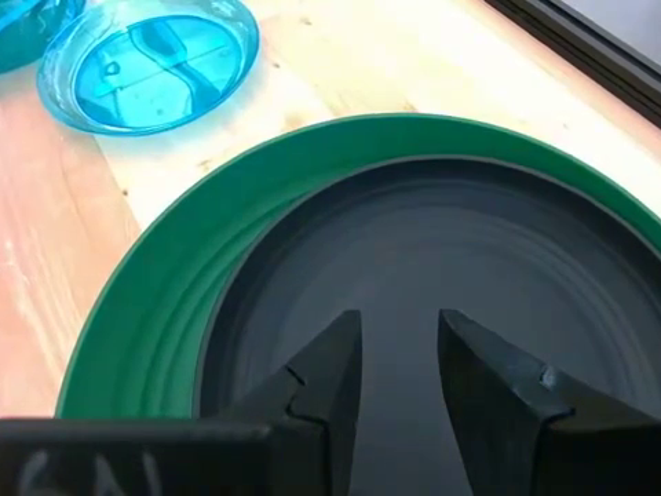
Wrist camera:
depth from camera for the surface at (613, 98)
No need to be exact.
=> Approx. 0.28 metres
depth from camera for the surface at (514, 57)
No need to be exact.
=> Approx. 0.31 metres
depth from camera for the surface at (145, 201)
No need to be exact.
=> Approx. 0.28 metres
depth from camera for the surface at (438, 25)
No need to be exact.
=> Approx. 0.33 metres
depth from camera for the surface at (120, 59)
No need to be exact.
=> Approx. 0.33 metres
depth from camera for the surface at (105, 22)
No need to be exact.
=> Approx. 0.35 metres
